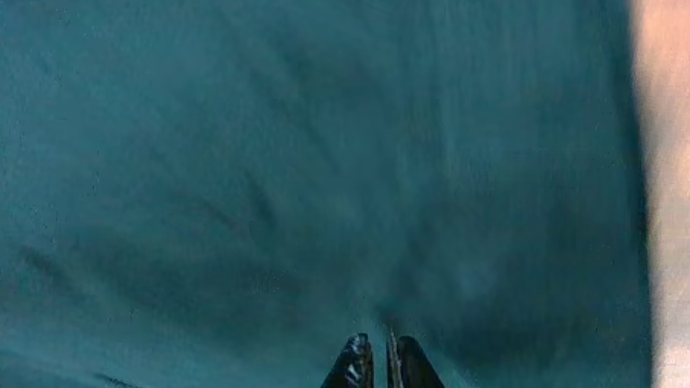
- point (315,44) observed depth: 17.4 cm
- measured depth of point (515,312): 14.8 cm
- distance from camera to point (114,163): 21.2 cm
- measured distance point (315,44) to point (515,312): 11.2 cm
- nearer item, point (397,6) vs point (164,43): point (397,6)
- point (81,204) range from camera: 21.9 cm
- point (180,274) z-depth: 20.0 cm
